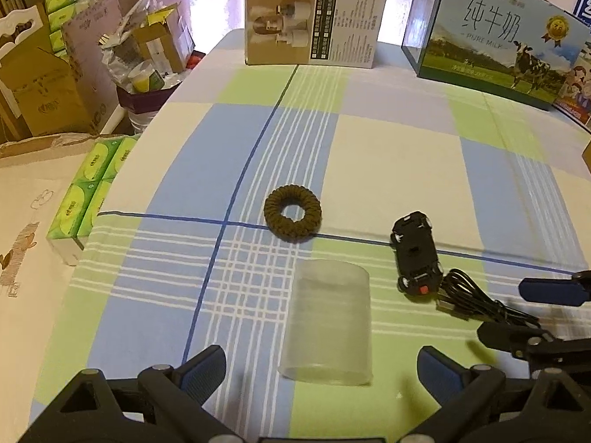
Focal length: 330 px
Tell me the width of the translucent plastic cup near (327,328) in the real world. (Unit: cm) ~5.7 cm
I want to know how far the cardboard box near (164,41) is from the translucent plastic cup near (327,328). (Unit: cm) ~92.4 cm
